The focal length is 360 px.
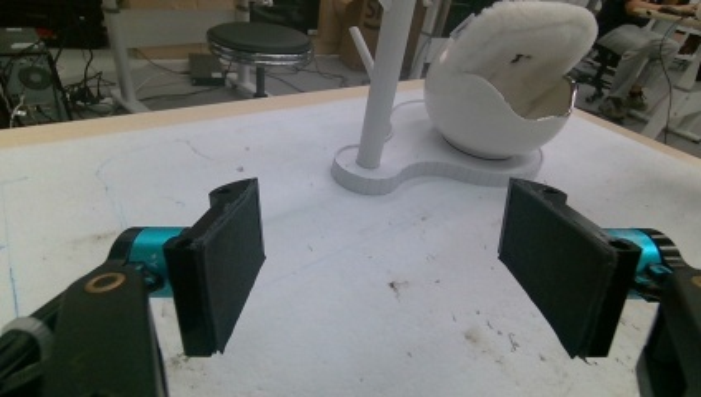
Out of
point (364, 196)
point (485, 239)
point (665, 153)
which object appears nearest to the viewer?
point (485, 239)

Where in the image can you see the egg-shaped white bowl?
(505, 91)

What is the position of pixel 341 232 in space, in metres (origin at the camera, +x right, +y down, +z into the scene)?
(-0.007, 0.023, 0.251)

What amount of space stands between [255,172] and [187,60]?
235.2 centimetres

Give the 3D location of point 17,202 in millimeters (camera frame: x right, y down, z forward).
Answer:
(-211, 2, 225)

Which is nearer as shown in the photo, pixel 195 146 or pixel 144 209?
pixel 144 209

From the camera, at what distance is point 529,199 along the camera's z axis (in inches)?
3.70

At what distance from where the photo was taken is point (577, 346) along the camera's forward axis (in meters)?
0.076

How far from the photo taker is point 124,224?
225 mm

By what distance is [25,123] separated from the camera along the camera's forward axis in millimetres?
1249

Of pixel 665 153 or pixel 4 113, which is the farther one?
pixel 4 113

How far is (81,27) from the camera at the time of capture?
205.7 cm

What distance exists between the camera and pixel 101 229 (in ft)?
0.718

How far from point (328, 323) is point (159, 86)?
2096mm

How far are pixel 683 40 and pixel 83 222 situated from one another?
341.1 centimetres

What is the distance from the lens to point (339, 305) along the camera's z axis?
202mm

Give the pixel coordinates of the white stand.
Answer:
[384, 91]

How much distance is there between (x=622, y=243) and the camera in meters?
0.069

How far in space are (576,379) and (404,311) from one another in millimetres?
95
